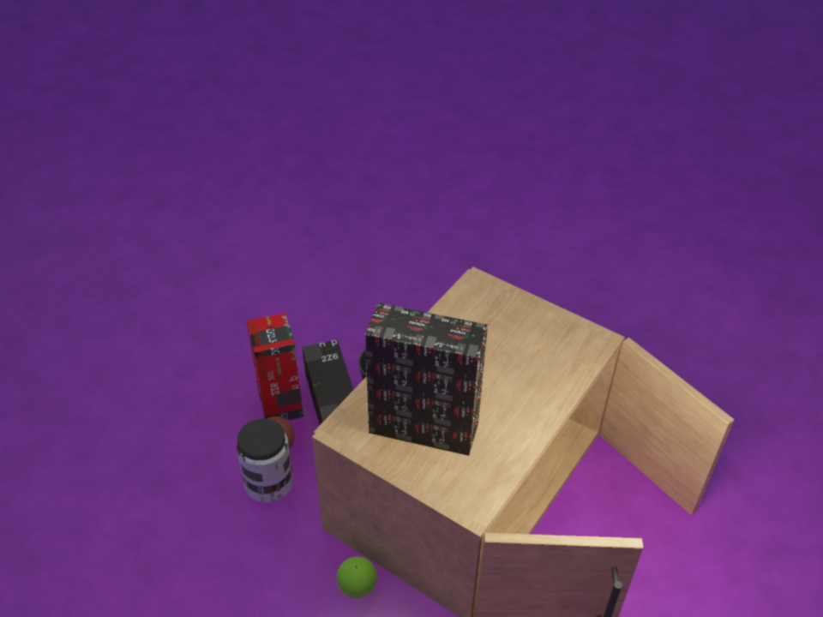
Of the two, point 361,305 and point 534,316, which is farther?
point 361,305

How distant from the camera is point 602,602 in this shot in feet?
4.44

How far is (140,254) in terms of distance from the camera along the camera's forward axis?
2.00 meters

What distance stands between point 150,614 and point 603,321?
0.99 metres

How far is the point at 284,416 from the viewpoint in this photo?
1.68 metres

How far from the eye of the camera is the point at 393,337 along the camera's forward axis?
1.21 metres

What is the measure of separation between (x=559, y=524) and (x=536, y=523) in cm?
4.2

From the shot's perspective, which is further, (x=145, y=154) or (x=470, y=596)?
(x=145, y=154)

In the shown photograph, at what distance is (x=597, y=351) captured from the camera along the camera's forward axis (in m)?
1.48

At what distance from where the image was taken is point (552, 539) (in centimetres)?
124.8

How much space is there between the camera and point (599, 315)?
6.182 ft

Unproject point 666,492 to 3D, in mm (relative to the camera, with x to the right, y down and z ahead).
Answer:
(429, 309, 1589)

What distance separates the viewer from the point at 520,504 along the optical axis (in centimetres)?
155.8

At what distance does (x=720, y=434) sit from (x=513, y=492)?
1.119 feet

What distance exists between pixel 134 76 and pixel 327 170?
2.177 feet

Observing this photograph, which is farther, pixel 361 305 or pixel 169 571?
pixel 361 305

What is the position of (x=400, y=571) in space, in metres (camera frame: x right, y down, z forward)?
(-0.017, 0.407, 1.461)

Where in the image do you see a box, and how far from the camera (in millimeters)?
(424, 377), 1244 millimeters
